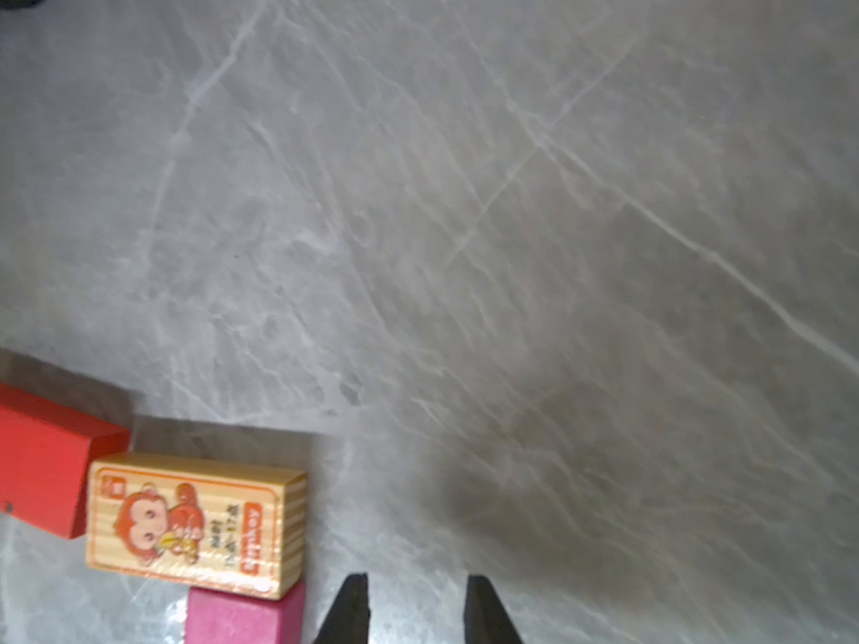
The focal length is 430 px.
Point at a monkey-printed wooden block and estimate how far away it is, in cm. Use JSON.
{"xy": [203, 523], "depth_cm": 11.7}
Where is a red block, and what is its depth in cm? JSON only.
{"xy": [9, 449], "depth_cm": 12.8}
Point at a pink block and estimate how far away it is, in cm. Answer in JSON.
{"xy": [241, 634], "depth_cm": 11.5}
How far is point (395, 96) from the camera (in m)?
0.125
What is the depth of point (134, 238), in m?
0.138
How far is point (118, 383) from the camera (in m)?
0.139
